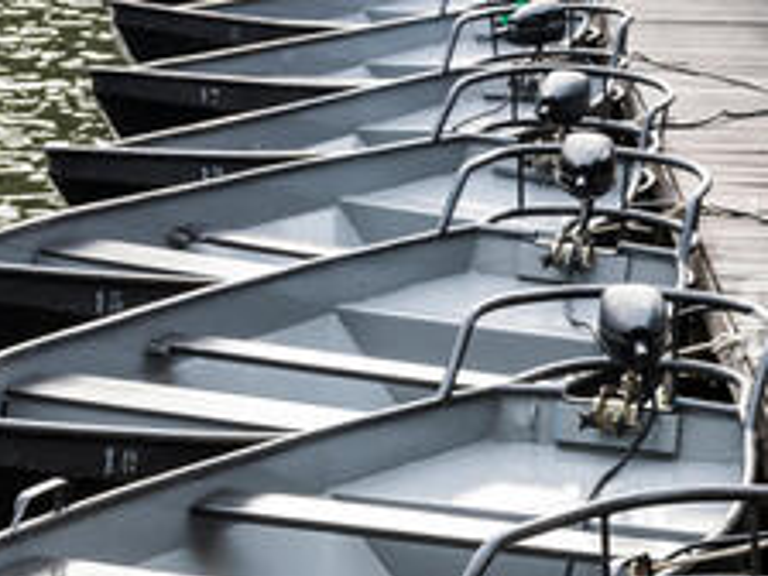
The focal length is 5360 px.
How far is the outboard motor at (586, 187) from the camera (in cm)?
1489.1
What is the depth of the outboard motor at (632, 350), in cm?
1215.2
